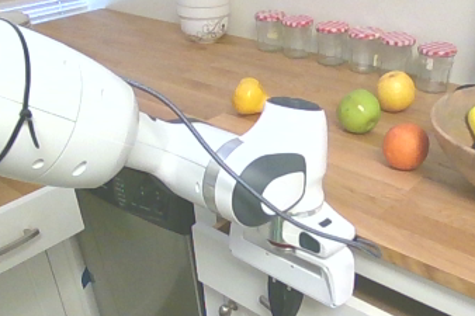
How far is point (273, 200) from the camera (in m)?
0.59
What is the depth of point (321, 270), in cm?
69.3
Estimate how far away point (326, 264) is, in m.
0.67
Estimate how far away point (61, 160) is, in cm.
39.0
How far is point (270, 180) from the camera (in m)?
0.57
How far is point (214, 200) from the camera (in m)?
0.60
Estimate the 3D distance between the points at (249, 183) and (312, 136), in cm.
10.9
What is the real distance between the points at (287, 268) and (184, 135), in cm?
23.1
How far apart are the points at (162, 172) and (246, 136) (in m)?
0.11
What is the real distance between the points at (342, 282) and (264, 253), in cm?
12.8
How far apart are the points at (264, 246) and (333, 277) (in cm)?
12.3
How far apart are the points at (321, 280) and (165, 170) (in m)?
0.24
